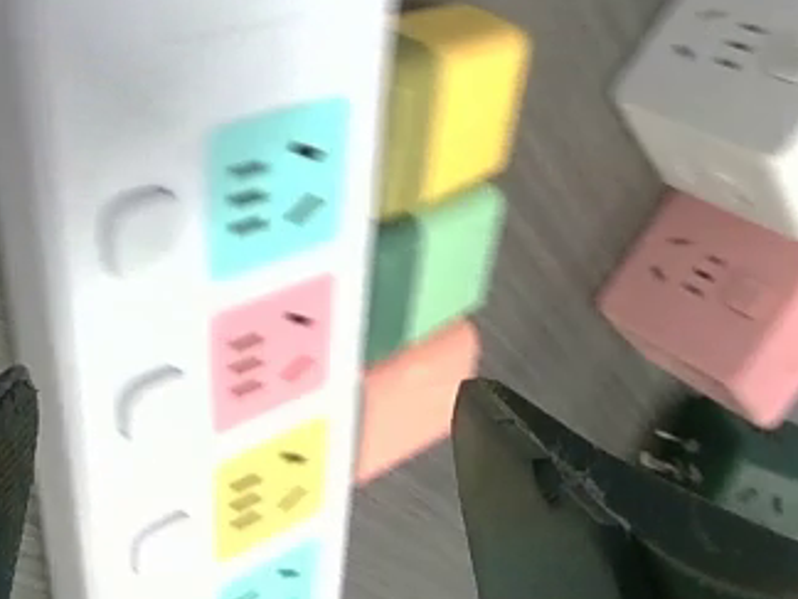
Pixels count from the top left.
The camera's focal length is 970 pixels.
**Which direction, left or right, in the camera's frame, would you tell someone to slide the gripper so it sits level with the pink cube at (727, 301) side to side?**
right

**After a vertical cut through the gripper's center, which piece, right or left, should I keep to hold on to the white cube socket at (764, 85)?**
right

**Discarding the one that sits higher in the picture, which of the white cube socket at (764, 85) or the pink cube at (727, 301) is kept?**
the pink cube

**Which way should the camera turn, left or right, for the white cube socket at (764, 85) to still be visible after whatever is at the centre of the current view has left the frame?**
right

